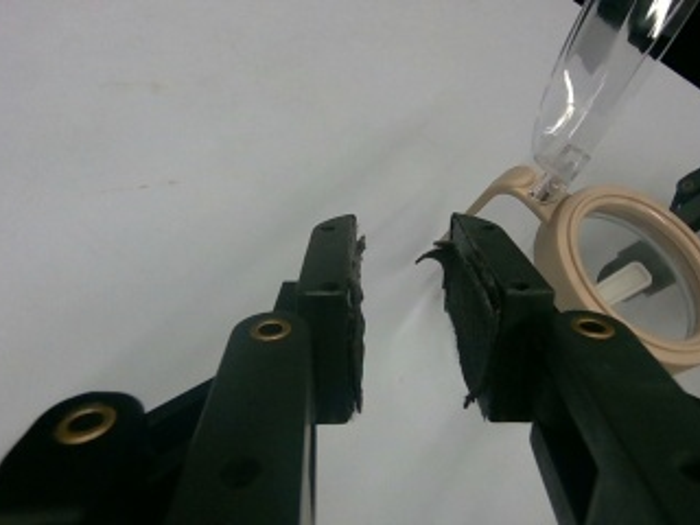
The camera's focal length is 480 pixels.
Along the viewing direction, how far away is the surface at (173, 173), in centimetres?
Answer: 25.6 cm
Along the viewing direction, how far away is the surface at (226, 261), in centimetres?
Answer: 23.8 cm
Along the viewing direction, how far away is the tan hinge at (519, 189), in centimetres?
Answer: 19.5 cm
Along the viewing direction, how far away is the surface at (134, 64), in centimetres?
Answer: 28.8 cm
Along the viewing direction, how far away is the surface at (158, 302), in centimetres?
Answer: 21.9 cm
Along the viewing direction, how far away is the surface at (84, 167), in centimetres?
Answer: 24.4 cm
